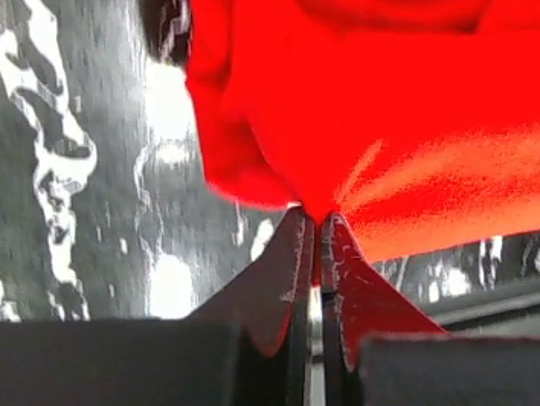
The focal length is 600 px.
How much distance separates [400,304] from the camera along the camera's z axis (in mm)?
86

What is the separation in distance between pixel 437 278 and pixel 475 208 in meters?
0.27

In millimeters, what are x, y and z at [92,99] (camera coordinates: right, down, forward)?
(-79, -47, 272)

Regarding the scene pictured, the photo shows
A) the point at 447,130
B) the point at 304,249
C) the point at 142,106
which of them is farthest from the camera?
the point at 142,106

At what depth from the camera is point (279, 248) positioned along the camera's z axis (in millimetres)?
114

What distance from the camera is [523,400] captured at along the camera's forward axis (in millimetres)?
35

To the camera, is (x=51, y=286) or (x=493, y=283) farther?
(x=493, y=283)

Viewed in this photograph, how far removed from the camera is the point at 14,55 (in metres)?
0.25

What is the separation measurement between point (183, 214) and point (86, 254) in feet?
0.17

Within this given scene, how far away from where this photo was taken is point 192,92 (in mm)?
275

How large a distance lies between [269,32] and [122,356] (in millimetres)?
227

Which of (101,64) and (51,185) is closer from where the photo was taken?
(101,64)

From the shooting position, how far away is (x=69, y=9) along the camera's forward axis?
0.25 meters

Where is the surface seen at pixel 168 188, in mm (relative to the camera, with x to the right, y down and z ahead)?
(-51, -8, 310)

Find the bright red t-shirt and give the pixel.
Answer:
(447, 78)

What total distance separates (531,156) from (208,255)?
21.1 cm

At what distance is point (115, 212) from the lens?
30.9 centimetres

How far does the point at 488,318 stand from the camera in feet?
1.52
